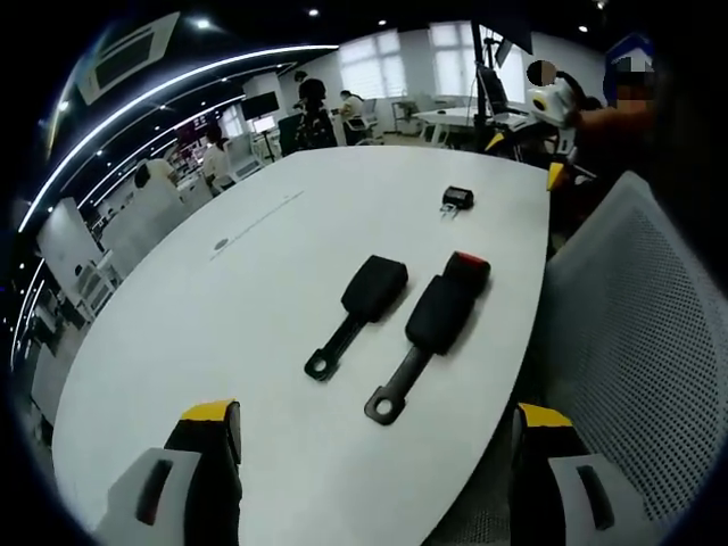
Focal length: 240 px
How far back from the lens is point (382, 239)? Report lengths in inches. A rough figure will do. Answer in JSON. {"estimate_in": 14}
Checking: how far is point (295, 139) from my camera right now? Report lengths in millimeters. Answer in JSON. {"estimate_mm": 2449}
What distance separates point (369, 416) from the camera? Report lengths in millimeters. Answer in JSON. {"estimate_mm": 191}
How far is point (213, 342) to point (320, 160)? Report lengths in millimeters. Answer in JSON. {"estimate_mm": 718}
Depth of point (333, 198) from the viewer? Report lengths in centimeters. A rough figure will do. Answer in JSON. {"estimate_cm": 50}
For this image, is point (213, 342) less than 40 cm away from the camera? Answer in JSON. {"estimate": true}
